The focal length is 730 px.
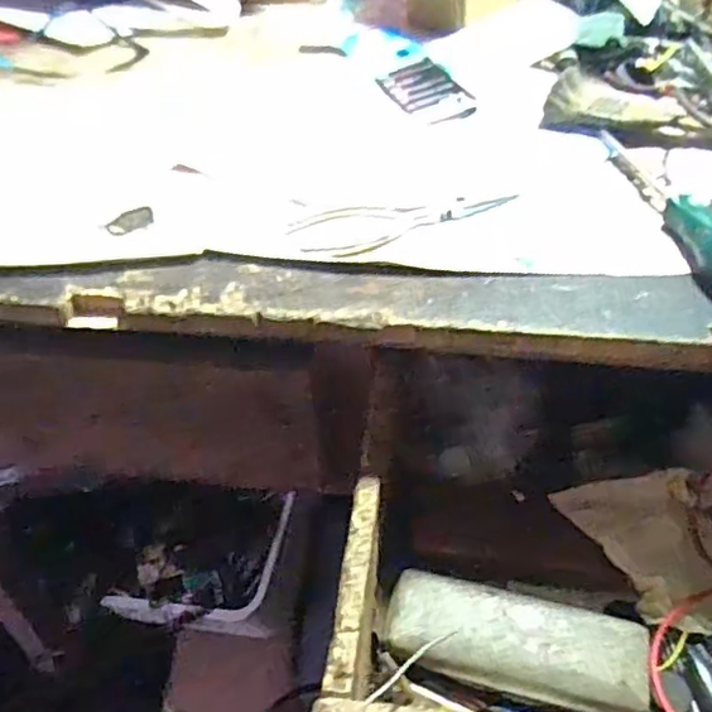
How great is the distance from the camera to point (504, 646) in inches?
16.59

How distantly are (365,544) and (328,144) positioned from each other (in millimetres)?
297

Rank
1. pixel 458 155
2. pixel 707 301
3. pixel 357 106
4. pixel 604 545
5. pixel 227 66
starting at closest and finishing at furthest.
pixel 707 301
pixel 604 545
pixel 458 155
pixel 357 106
pixel 227 66

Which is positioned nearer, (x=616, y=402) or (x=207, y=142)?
(x=616, y=402)

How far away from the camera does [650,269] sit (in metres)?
0.431

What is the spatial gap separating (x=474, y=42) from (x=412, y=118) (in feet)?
0.426

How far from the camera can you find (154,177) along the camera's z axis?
52.8cm

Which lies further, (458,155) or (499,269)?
(458,155)

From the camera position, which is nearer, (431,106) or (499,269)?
(499,269)

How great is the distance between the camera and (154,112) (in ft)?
1.966

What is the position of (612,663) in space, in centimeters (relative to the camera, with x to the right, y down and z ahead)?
(14.7, 17.6, 41.7)

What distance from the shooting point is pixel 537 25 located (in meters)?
0.649

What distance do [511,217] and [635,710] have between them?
299 millimetres

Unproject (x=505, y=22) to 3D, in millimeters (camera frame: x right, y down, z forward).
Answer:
(134, -300, 654)

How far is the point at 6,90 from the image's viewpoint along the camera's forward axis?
2.145 ft

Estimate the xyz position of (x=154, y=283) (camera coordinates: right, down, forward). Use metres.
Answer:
(-0.122, -0.044, 0.443)

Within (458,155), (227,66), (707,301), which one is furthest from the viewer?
(227,66)

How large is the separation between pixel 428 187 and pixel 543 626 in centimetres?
28.9

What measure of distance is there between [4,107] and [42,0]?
24.0 centimetres

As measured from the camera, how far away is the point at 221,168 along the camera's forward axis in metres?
0.529

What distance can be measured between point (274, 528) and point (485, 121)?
20.10 inches

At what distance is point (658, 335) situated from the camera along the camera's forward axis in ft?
1.275

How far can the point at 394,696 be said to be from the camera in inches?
16.59
